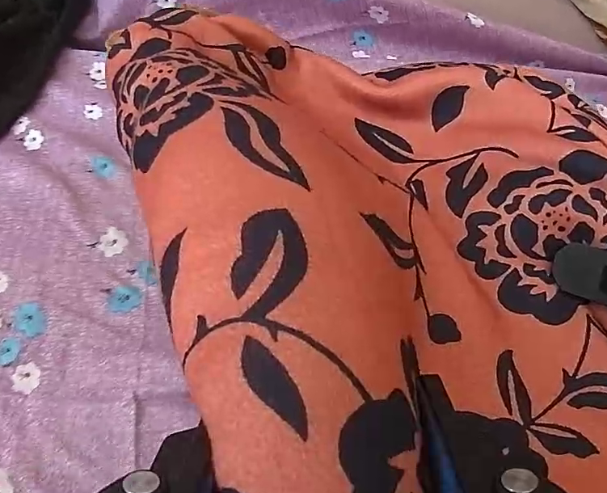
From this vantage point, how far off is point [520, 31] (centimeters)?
52.9cm
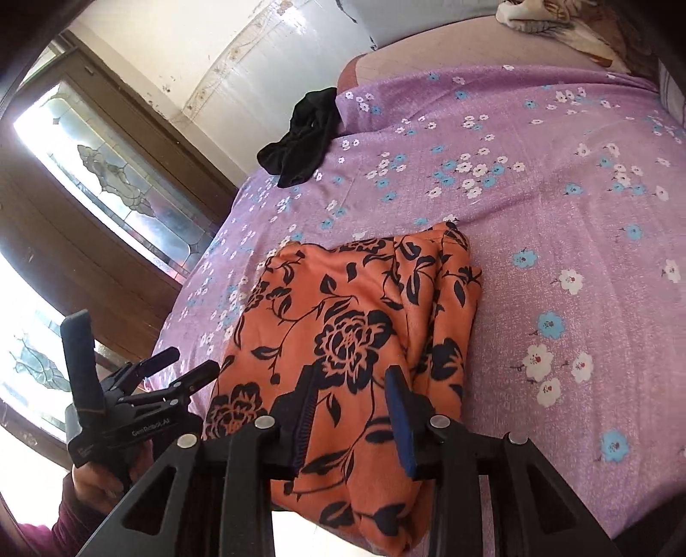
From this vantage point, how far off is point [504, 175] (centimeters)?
28.0cm
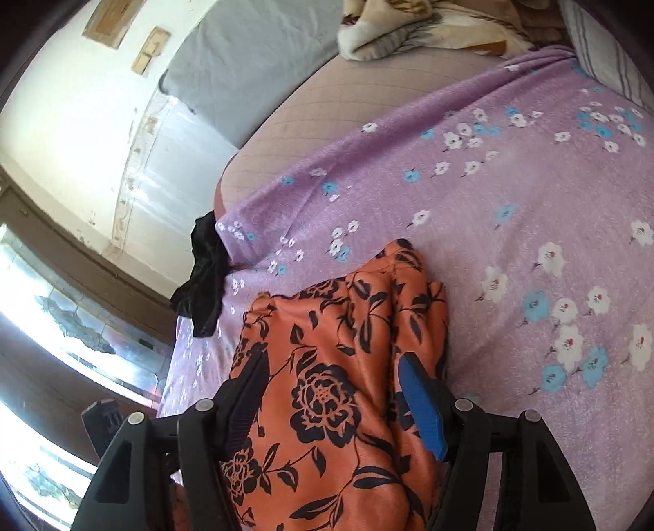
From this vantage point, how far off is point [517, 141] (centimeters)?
18.1cm
